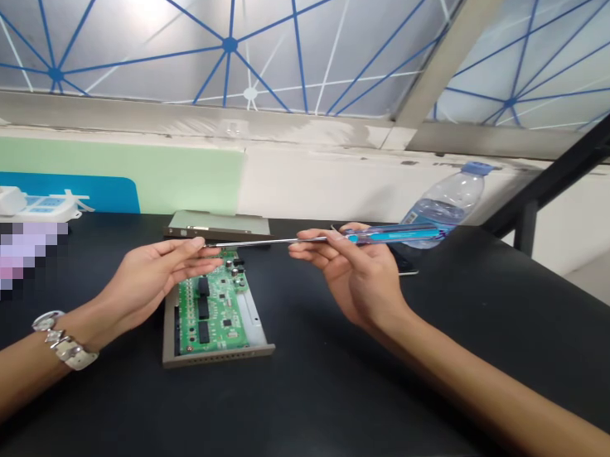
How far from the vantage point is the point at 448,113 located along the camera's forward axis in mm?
601

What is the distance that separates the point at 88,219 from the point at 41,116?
239mm

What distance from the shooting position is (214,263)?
0.916ft

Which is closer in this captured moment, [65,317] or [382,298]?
[65,317]

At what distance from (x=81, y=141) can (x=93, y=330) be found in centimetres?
36.9

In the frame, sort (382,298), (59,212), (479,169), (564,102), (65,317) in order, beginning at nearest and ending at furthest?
1. (65,317)
2. (382,298)
3. (59,212)
4. (479,169)
5. (564,102)

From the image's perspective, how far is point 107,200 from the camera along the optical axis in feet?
1.294

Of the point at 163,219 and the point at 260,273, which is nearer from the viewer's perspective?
the point at 260,273

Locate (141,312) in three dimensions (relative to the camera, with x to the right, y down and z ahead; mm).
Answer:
(-149, 105, 221)

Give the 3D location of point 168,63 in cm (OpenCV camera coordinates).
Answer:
(-19.9, -33.0, 32.3)

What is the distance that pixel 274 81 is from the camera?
0.396 metres

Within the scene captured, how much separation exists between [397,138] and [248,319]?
19.56 inches

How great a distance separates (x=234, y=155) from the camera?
1.330ft

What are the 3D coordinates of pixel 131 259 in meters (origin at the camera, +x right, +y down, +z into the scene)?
(-0.176, 0.045, 0.237)

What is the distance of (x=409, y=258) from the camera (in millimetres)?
515

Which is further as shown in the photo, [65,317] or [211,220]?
[211,220]

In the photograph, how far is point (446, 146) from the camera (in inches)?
26.56

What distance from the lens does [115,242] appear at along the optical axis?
0.388 meters

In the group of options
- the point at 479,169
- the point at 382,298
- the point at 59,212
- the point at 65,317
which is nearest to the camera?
the point at 65,317

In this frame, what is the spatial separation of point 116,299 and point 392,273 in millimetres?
251

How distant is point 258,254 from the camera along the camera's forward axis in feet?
1.345

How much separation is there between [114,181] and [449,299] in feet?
1.857

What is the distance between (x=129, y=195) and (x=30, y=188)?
0.580 ft
